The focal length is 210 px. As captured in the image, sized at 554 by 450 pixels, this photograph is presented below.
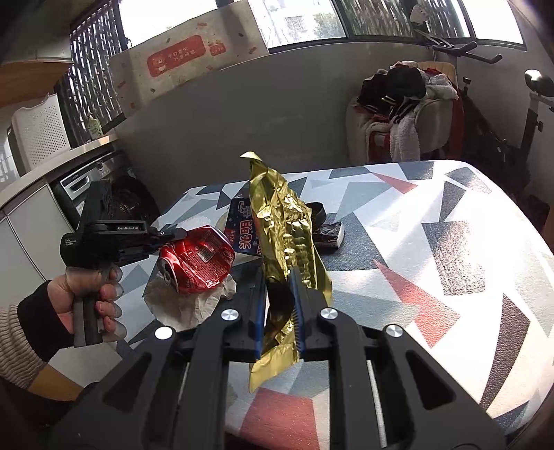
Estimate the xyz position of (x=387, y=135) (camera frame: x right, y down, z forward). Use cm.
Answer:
(50.8, -39.8, 83.0)

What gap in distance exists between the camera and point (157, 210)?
45.27 inches

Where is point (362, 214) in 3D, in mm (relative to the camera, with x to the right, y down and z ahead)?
(145, -12, 346)

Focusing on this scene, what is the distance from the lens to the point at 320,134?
46.71 inches

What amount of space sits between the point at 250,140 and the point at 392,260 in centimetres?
109.5

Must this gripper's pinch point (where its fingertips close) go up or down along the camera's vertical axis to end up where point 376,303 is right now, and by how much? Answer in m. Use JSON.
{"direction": "down", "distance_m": 0.054}

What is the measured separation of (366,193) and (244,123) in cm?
93.7

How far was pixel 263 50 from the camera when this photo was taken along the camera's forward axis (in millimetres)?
980

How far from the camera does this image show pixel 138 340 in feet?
0.800

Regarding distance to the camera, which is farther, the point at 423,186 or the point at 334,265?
the point at 423,186

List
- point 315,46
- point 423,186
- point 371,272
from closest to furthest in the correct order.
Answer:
point 371,272 < point 423,186 < point 315,46

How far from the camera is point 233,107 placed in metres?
1.046

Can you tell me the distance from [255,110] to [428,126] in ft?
2.908

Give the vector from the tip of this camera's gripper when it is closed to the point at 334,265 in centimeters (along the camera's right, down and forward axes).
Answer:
(7.6, 2.3, 14.6)

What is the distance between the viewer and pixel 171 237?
0.848 ft

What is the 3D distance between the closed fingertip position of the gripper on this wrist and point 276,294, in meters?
0.015

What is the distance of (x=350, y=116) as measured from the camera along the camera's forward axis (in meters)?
1.058

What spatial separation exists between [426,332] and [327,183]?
392 mm

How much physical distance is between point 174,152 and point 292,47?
3.211ft

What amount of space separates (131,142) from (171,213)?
0.818 meters

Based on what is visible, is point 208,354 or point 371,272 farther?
point 371,272

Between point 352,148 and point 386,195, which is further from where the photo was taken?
point 352,148

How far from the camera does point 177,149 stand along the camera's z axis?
111.2cm

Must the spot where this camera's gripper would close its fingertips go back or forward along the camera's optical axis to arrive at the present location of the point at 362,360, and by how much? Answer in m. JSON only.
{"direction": "back", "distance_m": 0.077}

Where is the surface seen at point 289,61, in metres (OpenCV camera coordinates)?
(0.067, -0.887, 0.935)

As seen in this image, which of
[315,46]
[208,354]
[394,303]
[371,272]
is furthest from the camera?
[315,46]

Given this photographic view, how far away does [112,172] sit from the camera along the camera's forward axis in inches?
33.52
